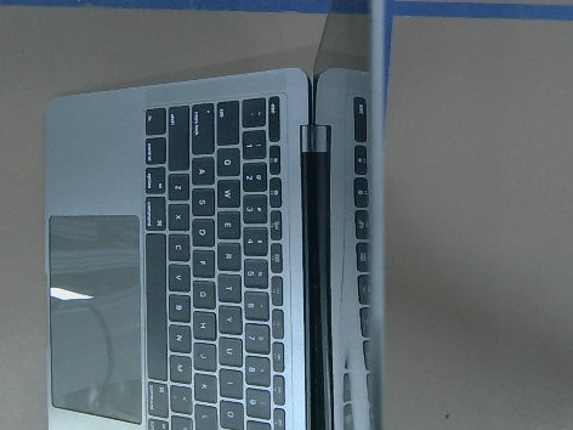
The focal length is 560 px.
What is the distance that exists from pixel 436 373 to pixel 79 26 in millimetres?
352

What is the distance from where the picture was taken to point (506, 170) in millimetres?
356

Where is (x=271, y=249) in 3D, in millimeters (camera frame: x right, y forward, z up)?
(-10, 377, -23)

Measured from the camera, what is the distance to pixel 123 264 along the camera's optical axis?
40.7cm

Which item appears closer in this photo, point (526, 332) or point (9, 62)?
point (526, 332)

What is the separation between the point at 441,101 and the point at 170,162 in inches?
7.45

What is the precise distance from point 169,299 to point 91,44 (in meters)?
0.193

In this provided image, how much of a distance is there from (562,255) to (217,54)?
0.879 ft

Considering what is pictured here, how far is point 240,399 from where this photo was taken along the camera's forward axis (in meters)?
0.384

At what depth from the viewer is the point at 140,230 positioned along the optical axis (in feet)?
1.320

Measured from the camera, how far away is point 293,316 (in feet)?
1.226

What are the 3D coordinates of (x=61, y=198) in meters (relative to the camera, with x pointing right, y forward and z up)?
(-0.162, 0.420, 0.012)

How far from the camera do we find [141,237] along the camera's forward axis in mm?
402

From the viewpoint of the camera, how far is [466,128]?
0.360 m

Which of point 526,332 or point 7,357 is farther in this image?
point 7,357

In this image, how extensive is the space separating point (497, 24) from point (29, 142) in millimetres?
342

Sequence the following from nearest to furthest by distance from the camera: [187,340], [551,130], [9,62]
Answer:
[551,130] → [187,340] → [9,62]

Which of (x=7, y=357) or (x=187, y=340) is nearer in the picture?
(x=187, y=340)

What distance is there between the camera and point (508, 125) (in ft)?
1.164

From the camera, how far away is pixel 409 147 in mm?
368

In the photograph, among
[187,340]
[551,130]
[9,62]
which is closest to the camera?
[551,130]

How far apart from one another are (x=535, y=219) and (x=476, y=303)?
66mm

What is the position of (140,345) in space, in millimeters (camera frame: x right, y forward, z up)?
(-101, 405, -90)
